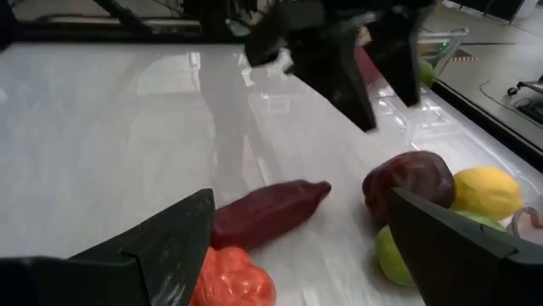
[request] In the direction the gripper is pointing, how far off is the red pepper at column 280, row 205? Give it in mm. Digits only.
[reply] 108
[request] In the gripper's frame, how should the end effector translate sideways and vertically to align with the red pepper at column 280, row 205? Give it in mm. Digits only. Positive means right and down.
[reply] [-5, 66]
